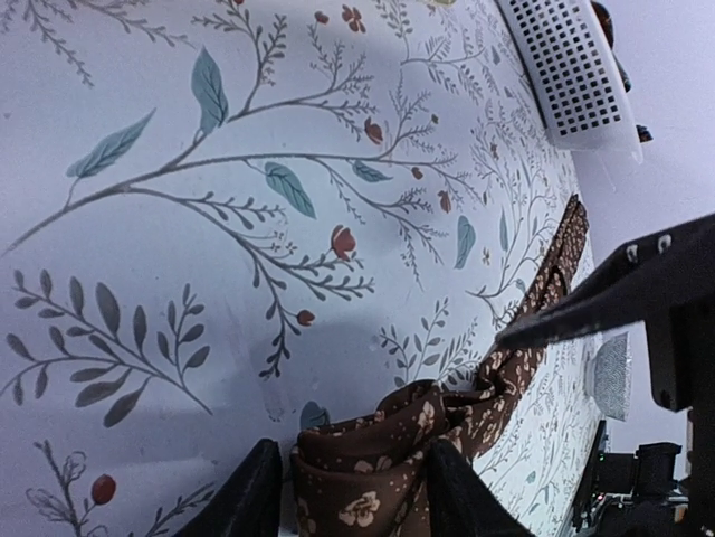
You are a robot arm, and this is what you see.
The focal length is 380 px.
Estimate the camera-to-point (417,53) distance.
19.2cm
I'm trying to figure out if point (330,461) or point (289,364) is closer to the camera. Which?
Point (330,461)
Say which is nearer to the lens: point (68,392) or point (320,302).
Point (68,392)
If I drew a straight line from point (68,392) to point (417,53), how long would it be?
21.9cm
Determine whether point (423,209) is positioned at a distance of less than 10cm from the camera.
No
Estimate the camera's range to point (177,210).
9.0cm
